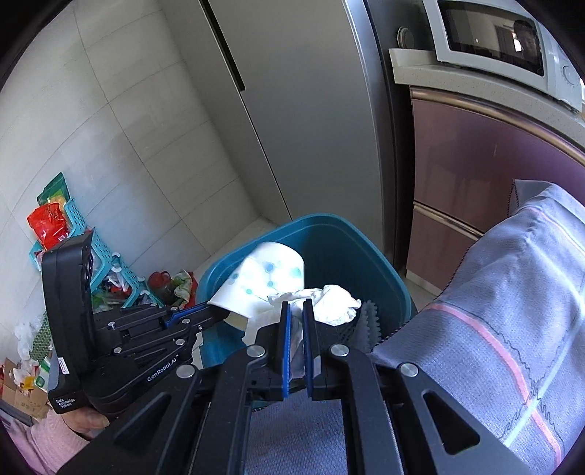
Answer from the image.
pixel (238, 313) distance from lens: 17.5 centimetres
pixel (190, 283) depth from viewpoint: 123.1 centimetres
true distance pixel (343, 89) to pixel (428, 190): 32.8 centimetres
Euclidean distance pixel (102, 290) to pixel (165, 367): 107.5 centimetres
